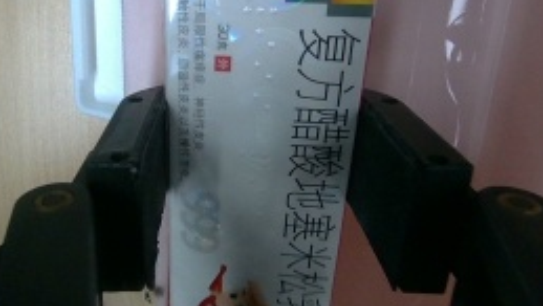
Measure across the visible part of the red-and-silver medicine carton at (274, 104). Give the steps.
Actual size ≈ 3.7 cm
Edges: (170, 104), (357, 104)
Apparent size = 357 - 170 = 187 px
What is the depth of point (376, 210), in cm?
8.4
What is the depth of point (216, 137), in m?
0.094
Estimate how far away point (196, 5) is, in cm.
8.6
